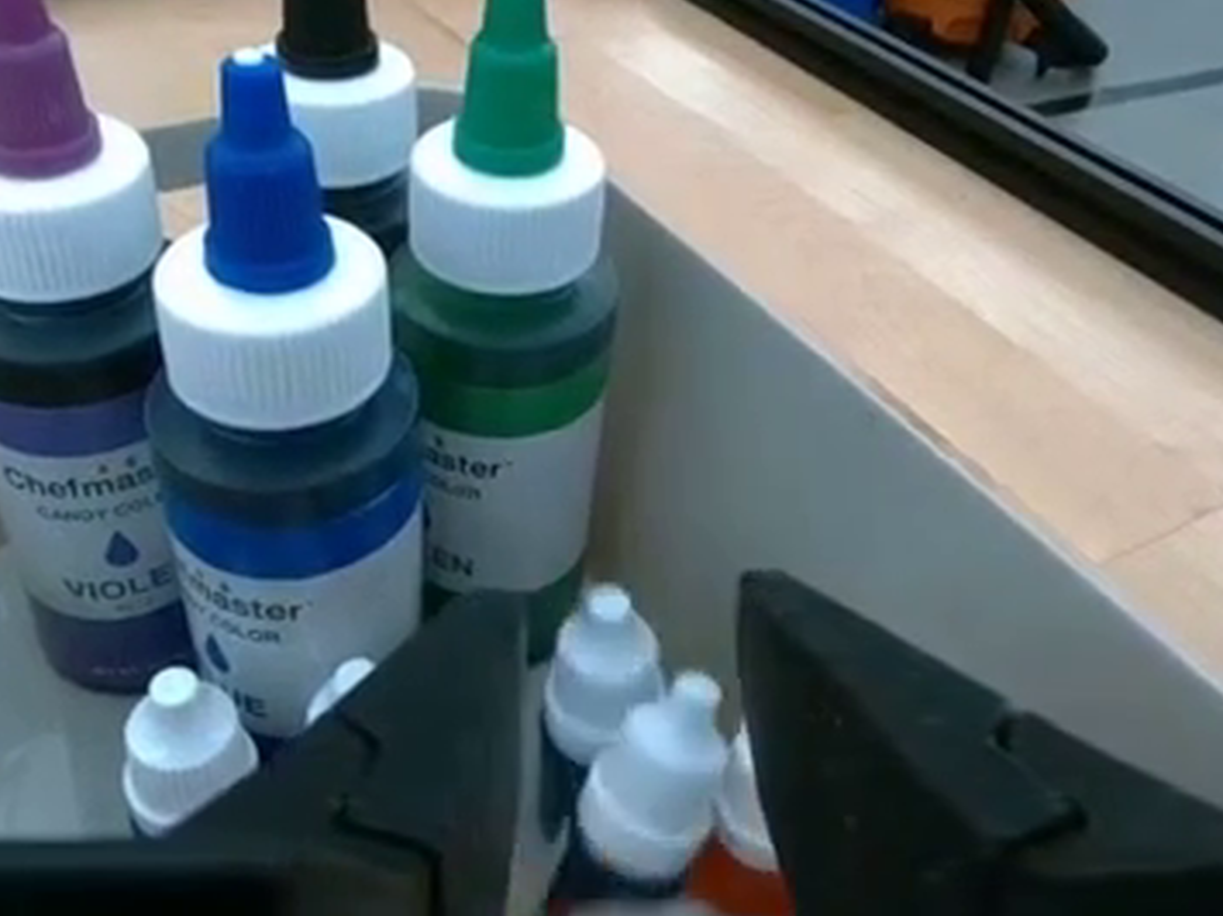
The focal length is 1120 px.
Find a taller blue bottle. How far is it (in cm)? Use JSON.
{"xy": [287, 397], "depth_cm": 12.8}
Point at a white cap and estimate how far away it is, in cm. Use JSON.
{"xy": [187, 742], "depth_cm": 13.9}
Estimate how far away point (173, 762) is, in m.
0.139
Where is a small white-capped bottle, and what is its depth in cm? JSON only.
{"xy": [608, 676], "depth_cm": 15.6}
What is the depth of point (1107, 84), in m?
2.647
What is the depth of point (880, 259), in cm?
33.1
